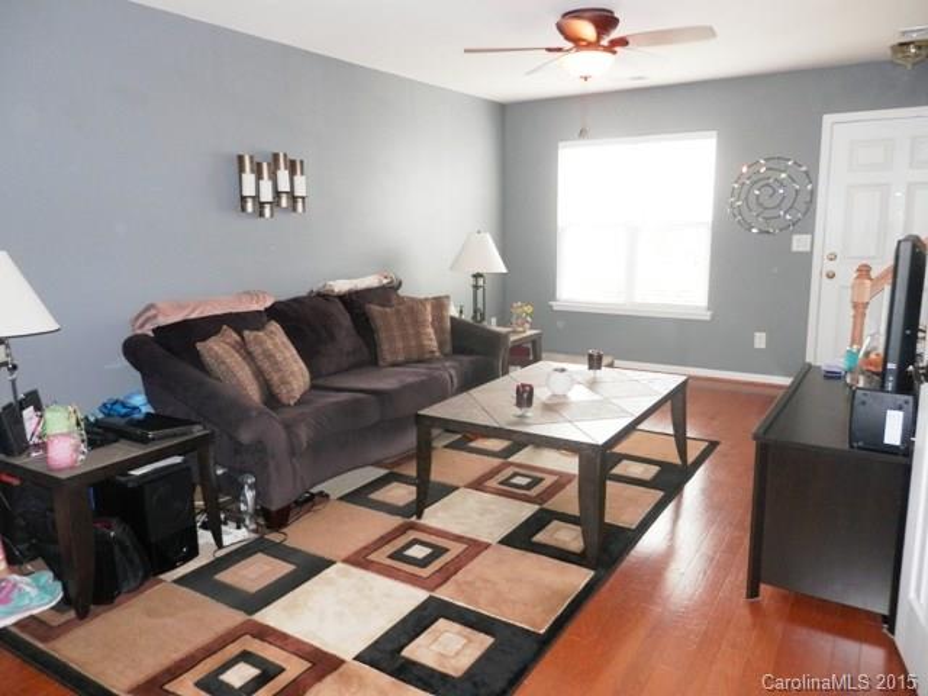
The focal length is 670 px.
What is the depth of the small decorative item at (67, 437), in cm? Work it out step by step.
Endpoints: (59, 404), (64, 469)
Physical span: about 23.6 cm
Span in the image = sqrt((64 - 59)^2 + (469 - 404)^2) = 65 px
Distance = focal length * physical span / span in the image = 670 * 23.6 / 65 = 243.3 cm
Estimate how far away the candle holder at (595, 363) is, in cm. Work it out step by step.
Endpoints: (595, 349), (592, 381)
Physical span: about 17.4 cm
Span in the image = sqrt((595 - 592)^2 + (381 - 349)^2) = 32 px
Distance = focal length * physical span / span in the image = 670 * 17.4 / 32 = 364.3 cm
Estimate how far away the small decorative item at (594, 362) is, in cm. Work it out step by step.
Endpoints: (595, 349), (595, 375)
Physical span: about 14.2 cm
Span in the image = 375 - 349 = 26 px
Distance = focal length * physical span / span in the image = 670 * 14.2 / 26 = 365.9 cm
